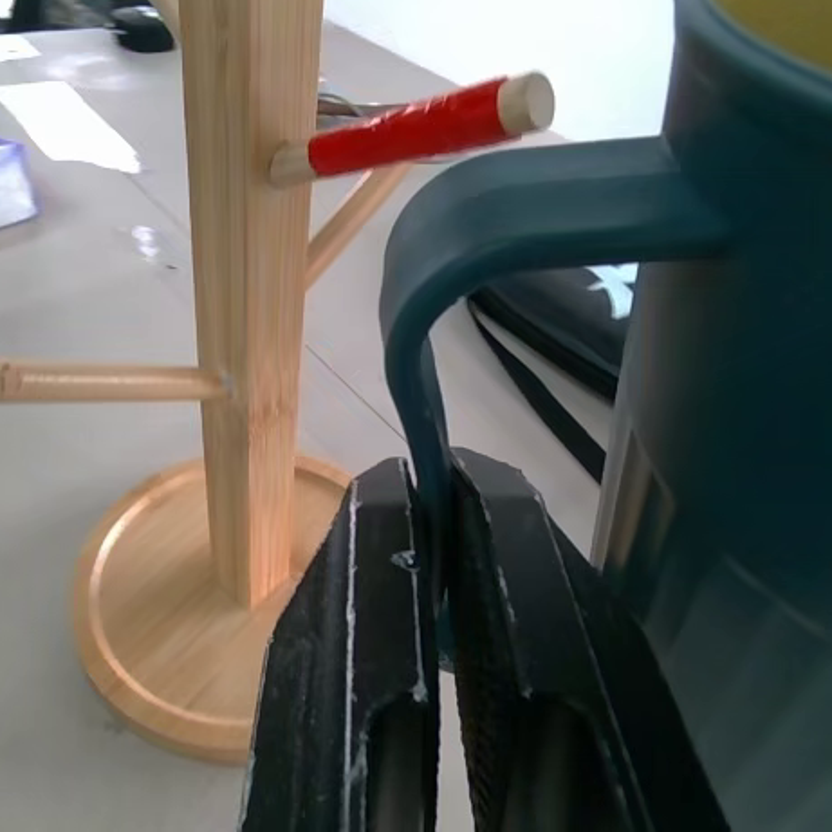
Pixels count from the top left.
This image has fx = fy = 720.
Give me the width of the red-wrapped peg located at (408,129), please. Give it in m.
0.011 m
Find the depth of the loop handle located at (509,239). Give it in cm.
6.4 cm
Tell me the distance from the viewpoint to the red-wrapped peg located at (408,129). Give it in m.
0.132 m
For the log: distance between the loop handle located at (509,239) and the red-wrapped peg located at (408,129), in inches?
3.0 in
